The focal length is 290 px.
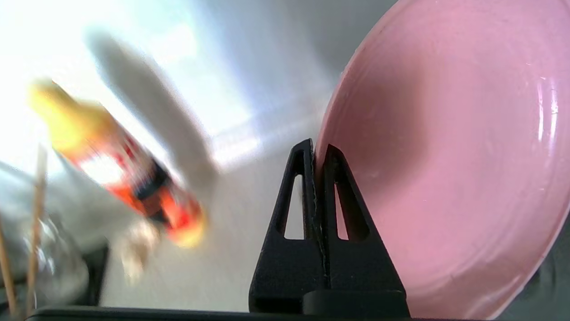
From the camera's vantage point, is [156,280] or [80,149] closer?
[80,149]

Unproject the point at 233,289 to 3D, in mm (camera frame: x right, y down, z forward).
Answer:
(-60, 149, 335)

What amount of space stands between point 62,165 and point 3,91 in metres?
0.118

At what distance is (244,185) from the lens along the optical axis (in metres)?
0.442

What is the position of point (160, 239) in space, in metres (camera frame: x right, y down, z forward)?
(-0.177, 0.113, 0.417)

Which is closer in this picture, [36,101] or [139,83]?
[36,101]

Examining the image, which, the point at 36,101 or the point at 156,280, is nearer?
the point at 36,101

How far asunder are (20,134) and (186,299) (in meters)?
0.330

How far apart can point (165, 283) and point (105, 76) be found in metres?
0.280

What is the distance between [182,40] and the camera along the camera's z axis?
0.377 metres

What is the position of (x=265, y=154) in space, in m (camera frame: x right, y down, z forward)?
(-0.031, -0.010, 0.473)

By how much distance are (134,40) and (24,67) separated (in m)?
0.138

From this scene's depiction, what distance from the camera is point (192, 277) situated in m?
0.361

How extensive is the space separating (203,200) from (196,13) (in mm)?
256

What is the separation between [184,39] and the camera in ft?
1.236

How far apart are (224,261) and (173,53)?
276 millimetres

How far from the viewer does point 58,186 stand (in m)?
0.459

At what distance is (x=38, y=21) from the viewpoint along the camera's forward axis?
338 mm

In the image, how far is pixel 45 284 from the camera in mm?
387

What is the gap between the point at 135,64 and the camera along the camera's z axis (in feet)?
1.264

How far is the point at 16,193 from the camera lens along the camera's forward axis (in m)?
0.454
